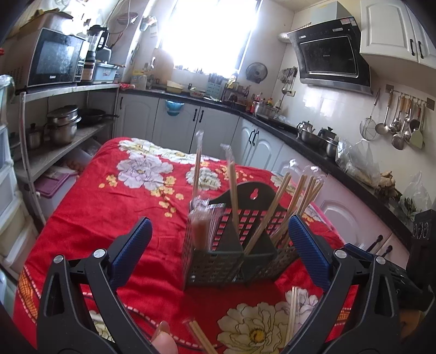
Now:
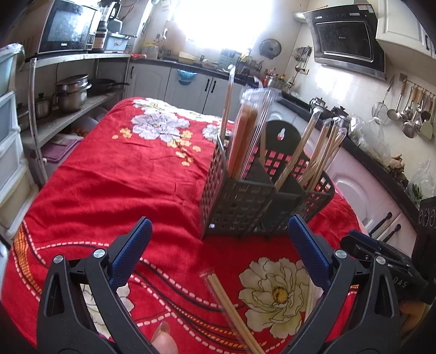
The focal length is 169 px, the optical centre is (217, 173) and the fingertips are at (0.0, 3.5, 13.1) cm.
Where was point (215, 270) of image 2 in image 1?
[195, 317]
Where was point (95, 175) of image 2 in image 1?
[84, 230]
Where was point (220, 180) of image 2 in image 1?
[190, 251]
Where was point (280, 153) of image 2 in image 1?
[255, 210]
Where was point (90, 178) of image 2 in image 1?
[80, 232]
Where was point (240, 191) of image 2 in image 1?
[210, 258]
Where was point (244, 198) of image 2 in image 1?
[216, 262]
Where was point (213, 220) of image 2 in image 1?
[191, 275]
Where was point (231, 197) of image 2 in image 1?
[203, 262]
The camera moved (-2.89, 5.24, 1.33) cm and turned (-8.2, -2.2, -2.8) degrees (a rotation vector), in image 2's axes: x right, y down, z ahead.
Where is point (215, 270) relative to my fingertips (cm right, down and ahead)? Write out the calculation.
In image 1: (195, 317)
Lens distortion: too large to triangulate
Depth ≈ 18.0 cm
Right of the camera ≈ -0.3 cm
Down from the camera ≈ 11.7 cm
Offset = (right, down, depth) - fingertips = (-0.3, 11.7, 18.0) - (0.0, 3.5, 13.1) = (-0.3, 8.2, 4.9) cm
Would the fingertips close on that exact spot? no
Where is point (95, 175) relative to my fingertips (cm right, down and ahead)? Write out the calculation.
In image 1: (84, 230)
Lens distortion: too large to triangulate
Depth ≈ 22.0 cm
Right of the camera ≈ -19.8 cm
Down from the camera ≈ 0.3 cm
Offset = (right, down, depth) - fingertips = (-19.8, 0.3, 22.0) - (0.0, 3.5, 13.1) = (-19.8, -3.2, 8.9) cm
Would the fingertips close on that exact spot? no
